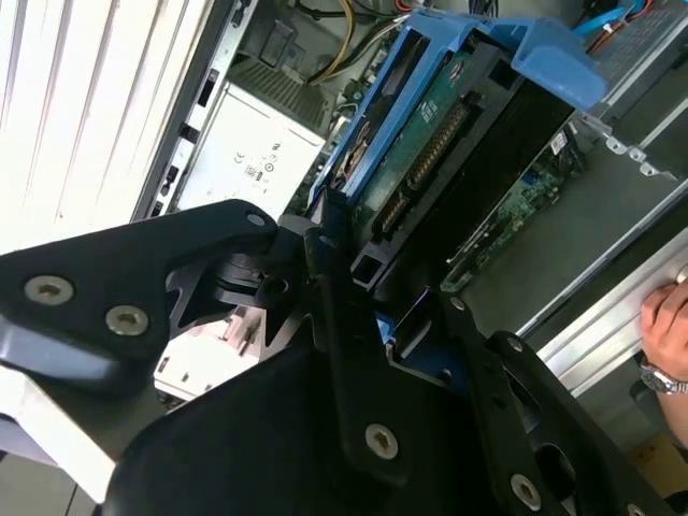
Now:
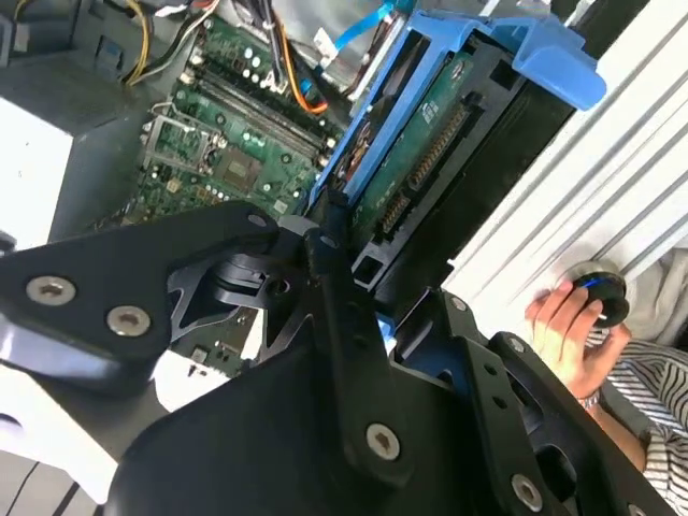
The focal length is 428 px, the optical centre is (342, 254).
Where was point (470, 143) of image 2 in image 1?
moved
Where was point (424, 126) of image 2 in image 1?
moved
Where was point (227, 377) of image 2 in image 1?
hidden
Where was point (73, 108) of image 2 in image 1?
[305, 110]
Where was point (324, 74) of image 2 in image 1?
hidden
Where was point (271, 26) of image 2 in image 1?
hidden
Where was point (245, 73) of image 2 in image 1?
hidden
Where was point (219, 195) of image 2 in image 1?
hidden
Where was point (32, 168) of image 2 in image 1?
[276, 169]
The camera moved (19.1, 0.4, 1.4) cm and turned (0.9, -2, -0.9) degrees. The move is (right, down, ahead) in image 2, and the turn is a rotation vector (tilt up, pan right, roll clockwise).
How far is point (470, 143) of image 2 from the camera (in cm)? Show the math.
In image 1: it moved, so can't triangulate
Estimated depth ≈ 12.0 cm
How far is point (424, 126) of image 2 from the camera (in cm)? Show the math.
In image 1: it moved, so can't triangulate
Estimated depth ≈ 13.3 cm
